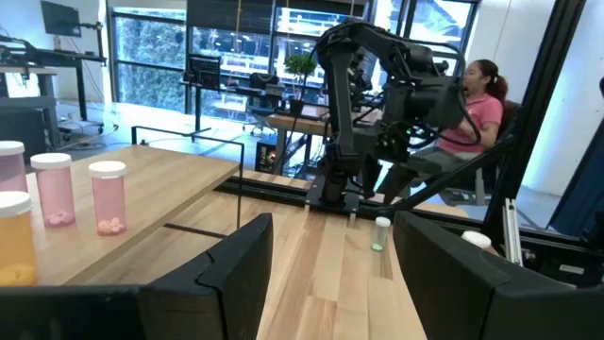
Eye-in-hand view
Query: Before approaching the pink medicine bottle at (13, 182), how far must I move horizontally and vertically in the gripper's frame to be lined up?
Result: Move 27.7cm to the left and 4.8cm down.
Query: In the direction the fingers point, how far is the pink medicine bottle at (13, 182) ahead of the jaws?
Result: 15.9cm ahead.
